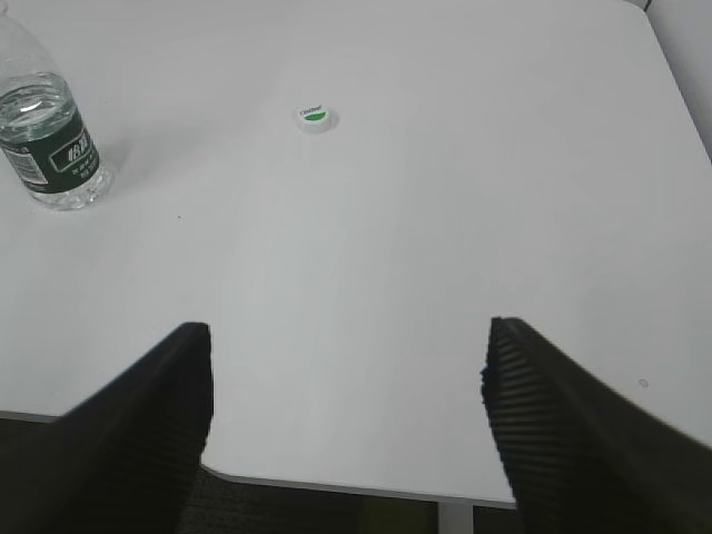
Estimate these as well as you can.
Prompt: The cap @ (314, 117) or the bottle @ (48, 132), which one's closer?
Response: bottle

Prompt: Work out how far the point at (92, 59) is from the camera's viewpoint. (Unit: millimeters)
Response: 554

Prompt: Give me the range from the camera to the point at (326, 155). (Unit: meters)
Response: 0.491

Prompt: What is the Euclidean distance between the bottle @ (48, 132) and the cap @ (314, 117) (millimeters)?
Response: 216

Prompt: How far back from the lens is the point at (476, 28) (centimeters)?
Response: 62.4

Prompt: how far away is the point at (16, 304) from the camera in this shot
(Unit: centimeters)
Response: 38.5

